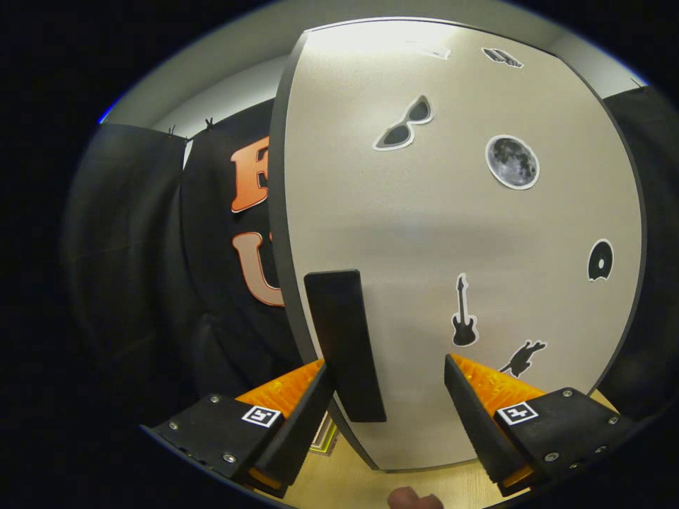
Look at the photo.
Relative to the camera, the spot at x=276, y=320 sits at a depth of 735 mm.
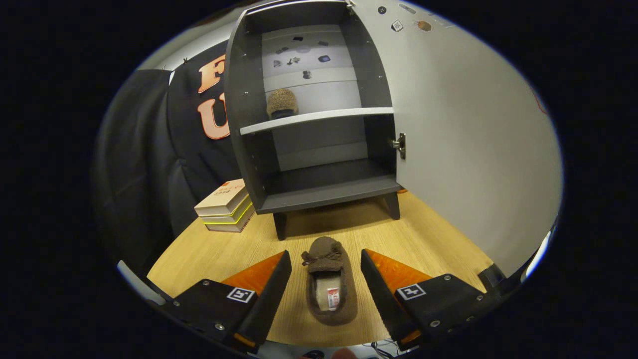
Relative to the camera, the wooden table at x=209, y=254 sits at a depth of 344 mm.
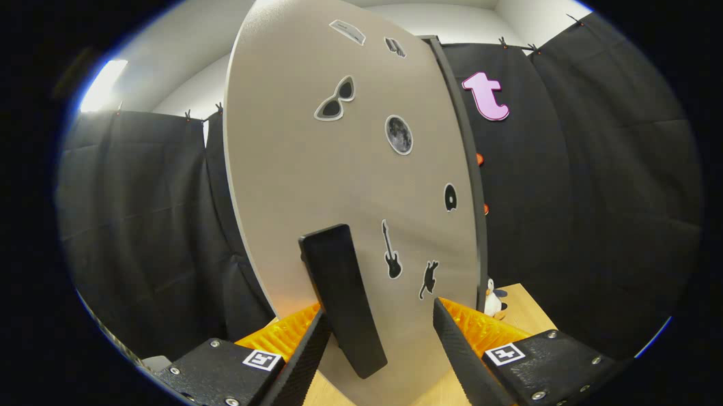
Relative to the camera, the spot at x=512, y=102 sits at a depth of 617 mm.
